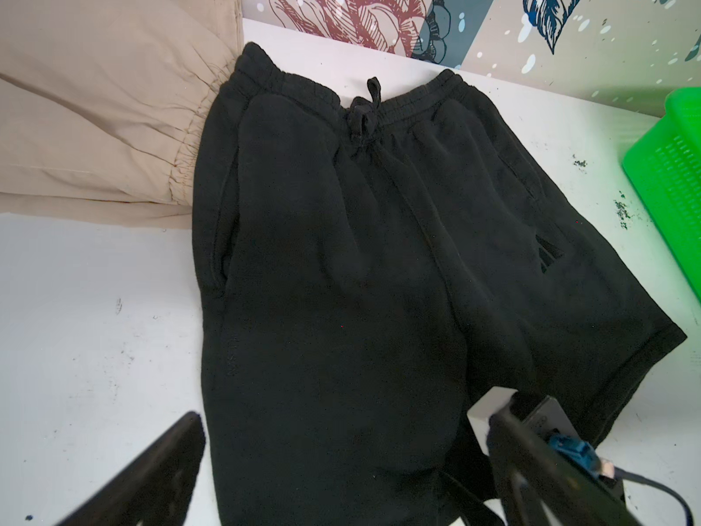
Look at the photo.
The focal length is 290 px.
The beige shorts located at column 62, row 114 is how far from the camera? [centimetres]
23.6
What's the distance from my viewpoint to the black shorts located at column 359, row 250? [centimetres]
28.5
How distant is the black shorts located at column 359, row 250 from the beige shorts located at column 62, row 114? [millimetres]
271
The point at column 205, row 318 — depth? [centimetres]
25.0
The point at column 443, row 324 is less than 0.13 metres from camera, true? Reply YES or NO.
NO
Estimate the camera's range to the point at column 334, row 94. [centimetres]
33.7
